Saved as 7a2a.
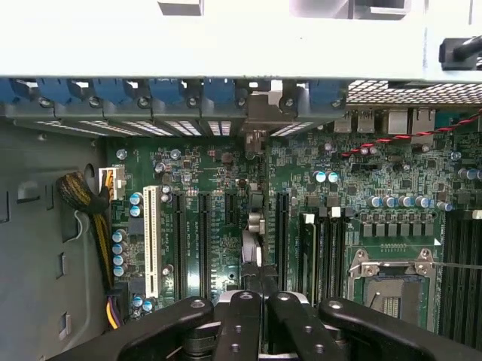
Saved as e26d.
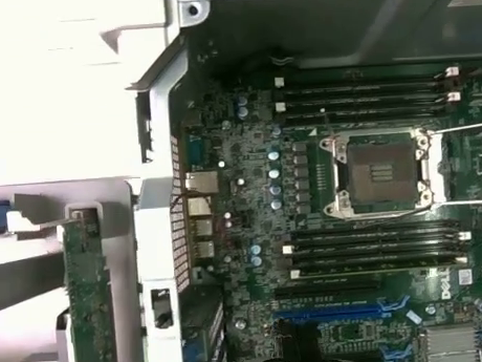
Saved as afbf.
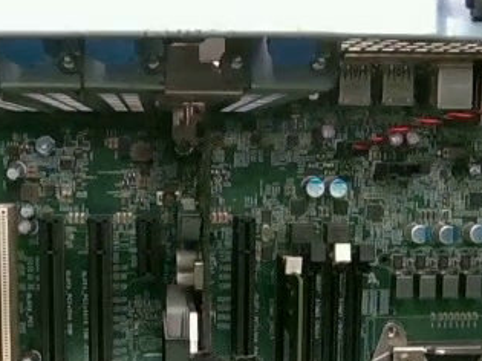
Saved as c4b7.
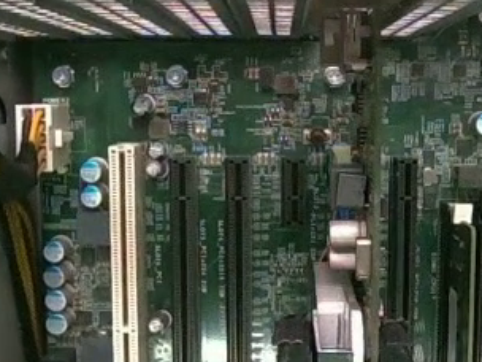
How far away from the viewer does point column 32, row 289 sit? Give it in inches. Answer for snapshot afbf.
~9.8 inches.
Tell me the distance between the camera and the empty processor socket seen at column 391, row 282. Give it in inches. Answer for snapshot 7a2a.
~9.7 inches.
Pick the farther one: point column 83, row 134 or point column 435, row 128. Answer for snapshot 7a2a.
Point column 435, row 128.
